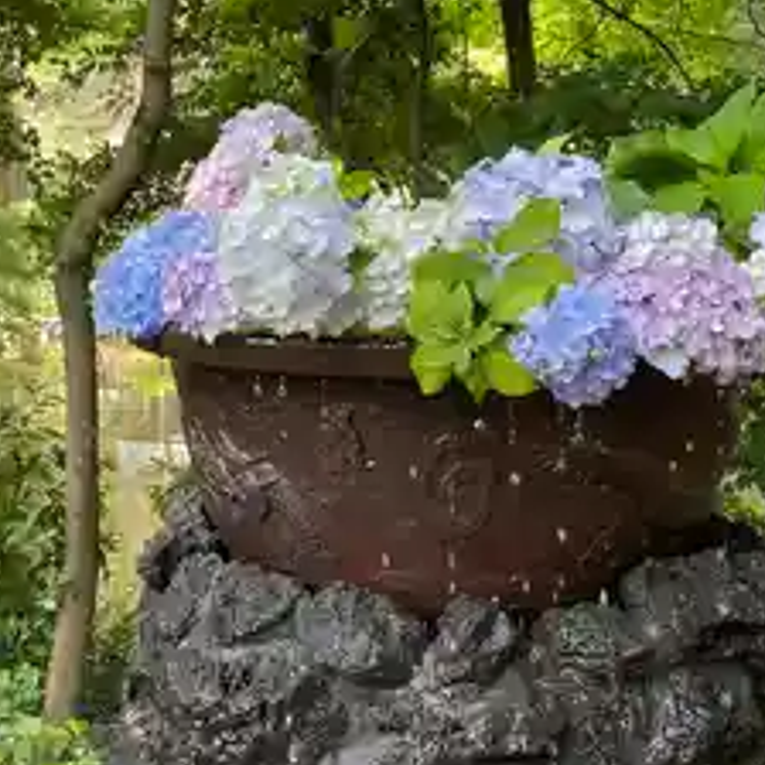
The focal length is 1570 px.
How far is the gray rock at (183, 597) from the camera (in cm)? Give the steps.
Opposite edges: (140, 641), (225, 562)
Physical size ≈ 12.8 cm
Size in pixels = √((225 - 140)² + (641 - 562)²) = 116 px
Distance from the camera = focal length · physical size / size in pixels = 1570 · 12.8 / 116 = 173.2 cm
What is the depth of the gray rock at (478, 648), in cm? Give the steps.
Opposite edges: (427, 647), (519, 646)
Physical size ≈ 9.0 cm
Size in pixels = √((519 - 427)² + (647 - 646)²) = 92 px
Distance from the camera = focal length · physical size / size in pixels = 1570 · 9.0 / 92 = 153.6 cm
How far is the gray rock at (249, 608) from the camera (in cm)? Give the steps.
Opposite edges: (264, 571), (224, 646)
Physical size ≈ 8.9 cm
Size in pixels = √((264 - 224)² + (646 - 571)²) = 85 px
Distance from the camera = focal length · physical size / size in pixels = 1570 · 8.9 / 85 = 164.4 cm
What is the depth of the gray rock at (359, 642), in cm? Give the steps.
Opposite edges: (295, 634), (426, 634)
Physical size ≈ 13.2 cm
Size in pixels = 426 - 295 = 131 px
Distance from the camera = focal length · physical size / size in pixels = 1570 · 13.2 / 131 = 158.2 cm
